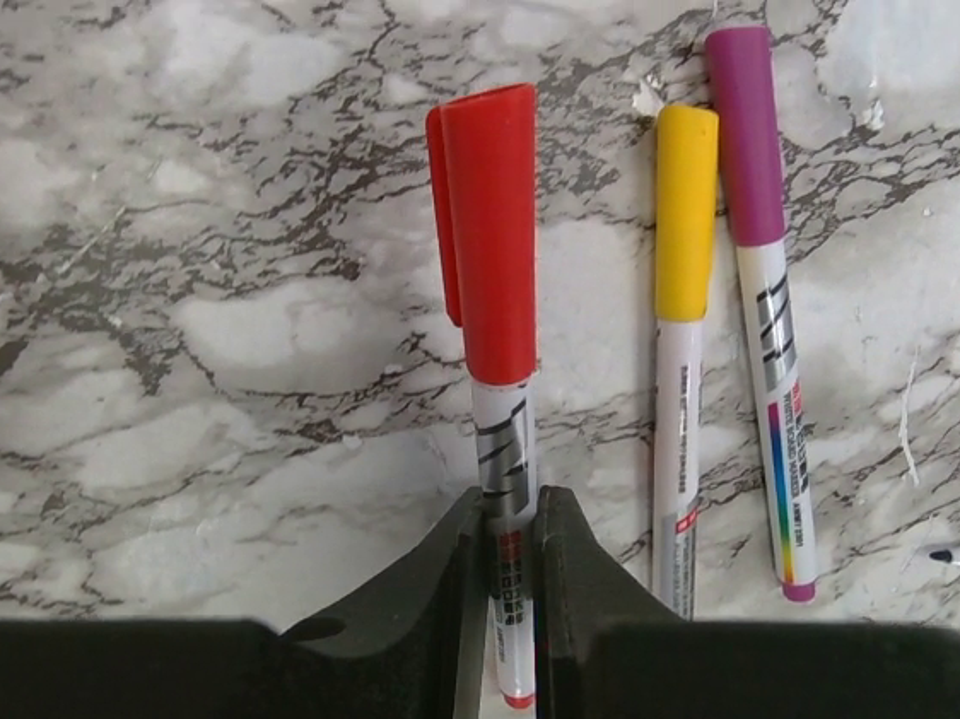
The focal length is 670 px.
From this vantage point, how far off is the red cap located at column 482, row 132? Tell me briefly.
Approximately 78 millimetres.

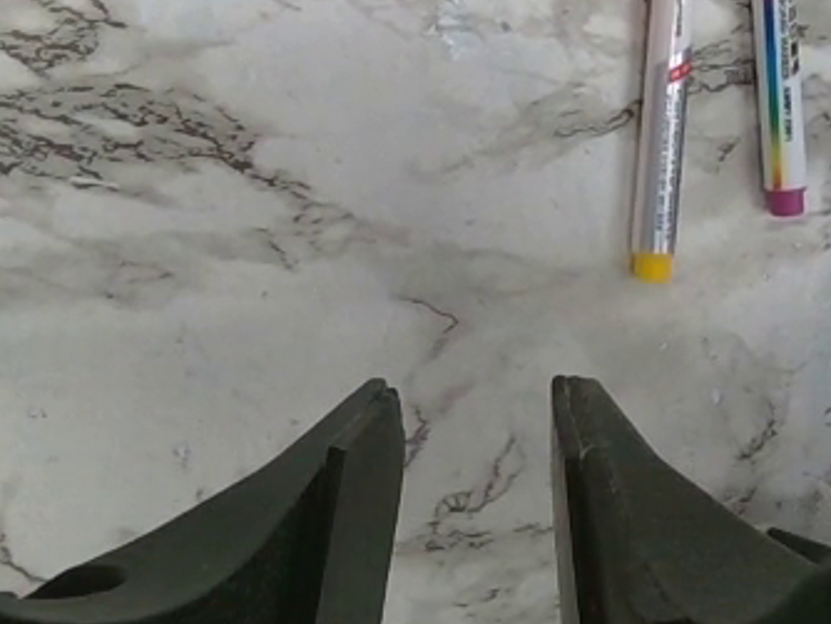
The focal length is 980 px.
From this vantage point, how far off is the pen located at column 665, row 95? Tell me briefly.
Approximately 231 millimetres.

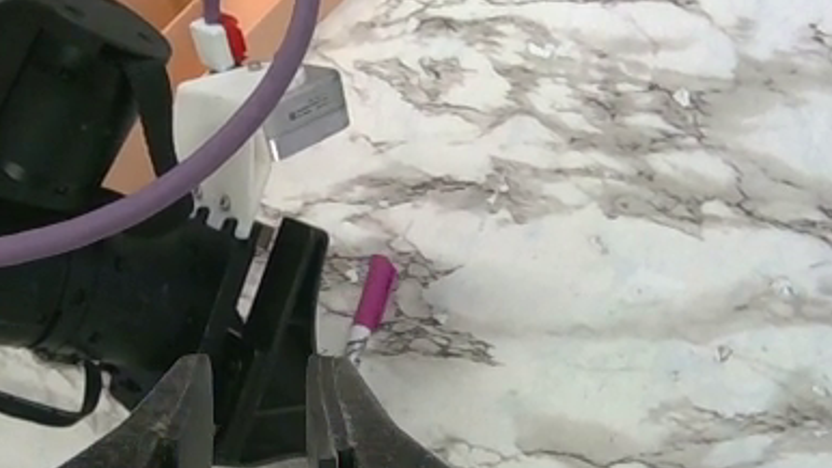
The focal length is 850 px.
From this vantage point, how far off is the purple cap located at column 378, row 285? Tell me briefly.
Approximately 442 millimetres.

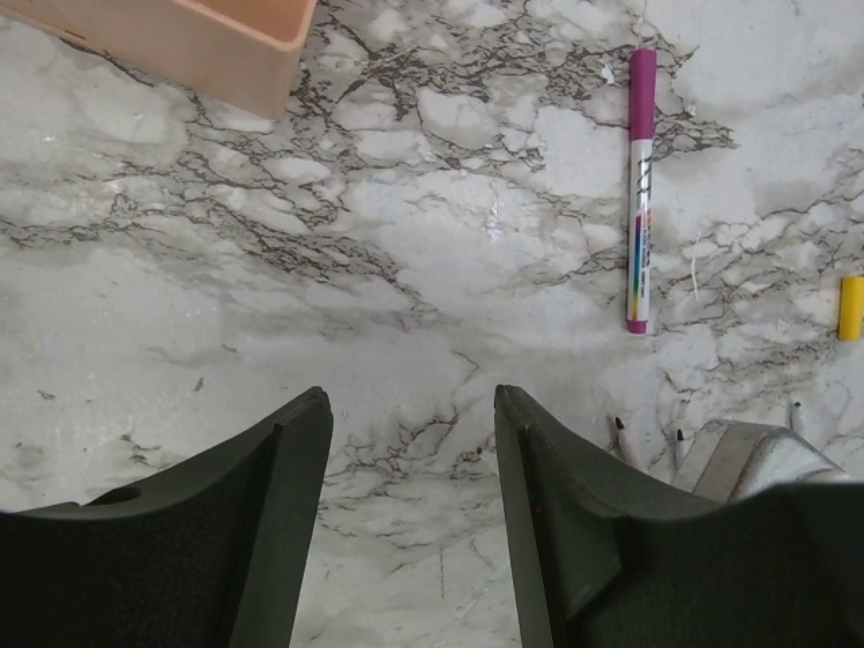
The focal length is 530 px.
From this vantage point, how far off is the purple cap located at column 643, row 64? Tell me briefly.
Approximately 255 millimetres.

